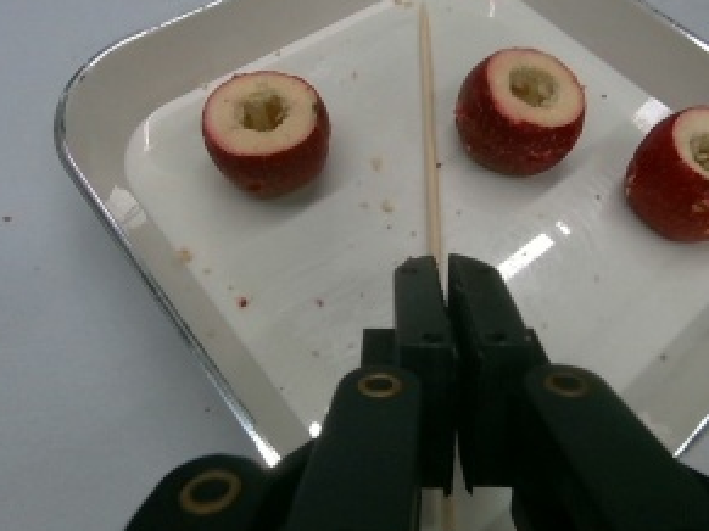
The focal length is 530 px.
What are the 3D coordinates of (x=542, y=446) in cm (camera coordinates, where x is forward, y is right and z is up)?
(6.1, 2.2, -2.2)

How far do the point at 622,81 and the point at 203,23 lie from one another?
0.120 m

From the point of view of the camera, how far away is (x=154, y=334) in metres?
0.118

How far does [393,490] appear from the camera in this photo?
0.171ft

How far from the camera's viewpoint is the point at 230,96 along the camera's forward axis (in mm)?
124

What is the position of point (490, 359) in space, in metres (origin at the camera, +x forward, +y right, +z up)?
(0.071, 0.019, -0.013)

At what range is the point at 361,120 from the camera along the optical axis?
0.473 feet

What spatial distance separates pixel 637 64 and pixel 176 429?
0.511ft

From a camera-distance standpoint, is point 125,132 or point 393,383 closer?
point 393,383

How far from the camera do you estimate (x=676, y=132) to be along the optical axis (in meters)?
0.115

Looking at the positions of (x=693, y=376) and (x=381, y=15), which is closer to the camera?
(x=693, y=376)

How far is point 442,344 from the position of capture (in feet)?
0.243

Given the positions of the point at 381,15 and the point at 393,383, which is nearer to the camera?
the point at 393,383

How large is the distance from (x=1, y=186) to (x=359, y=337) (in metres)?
0.098

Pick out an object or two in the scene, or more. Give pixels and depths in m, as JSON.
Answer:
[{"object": "cored fruits", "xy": [269, 130], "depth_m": 0.130}, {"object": "shallow white tray", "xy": [115, 186], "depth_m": 0.131}, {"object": "thin wooden skewer", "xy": [430, 123], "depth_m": 0.143}]

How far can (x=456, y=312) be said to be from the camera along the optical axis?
8.4cm

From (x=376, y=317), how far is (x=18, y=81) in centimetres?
12.4

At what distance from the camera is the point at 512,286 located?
0.120 meters
